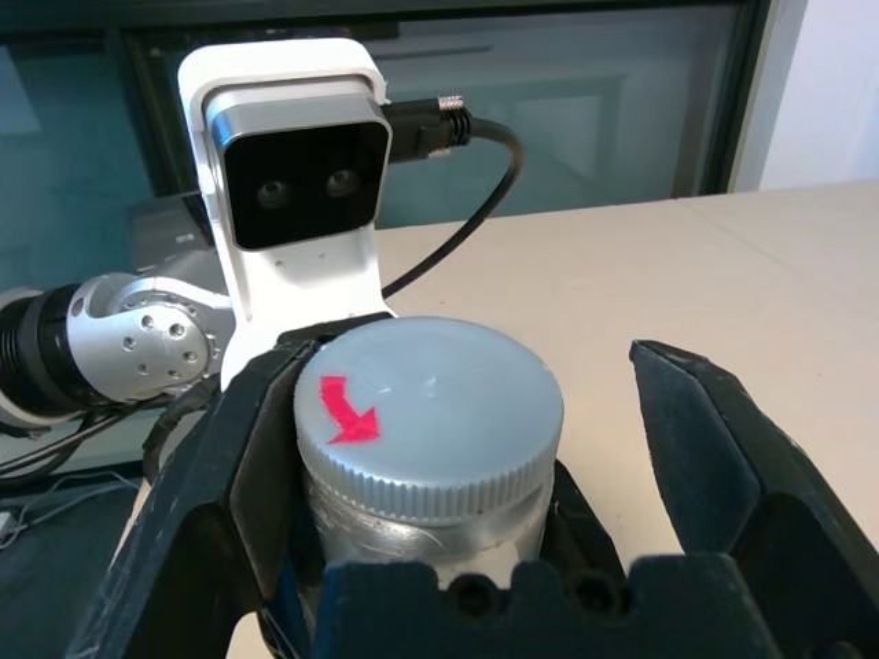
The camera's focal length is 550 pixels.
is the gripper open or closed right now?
It's open, with a clear gap between the fingers.
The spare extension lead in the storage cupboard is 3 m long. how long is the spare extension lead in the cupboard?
The spare extension lead is 3 m long.
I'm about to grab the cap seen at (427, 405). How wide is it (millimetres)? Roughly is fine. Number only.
47
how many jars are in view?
Just one.
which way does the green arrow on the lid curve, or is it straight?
The arrow on the lid is red-pink rather than green, and it's bent.
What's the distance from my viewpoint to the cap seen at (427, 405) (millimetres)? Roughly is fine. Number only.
98
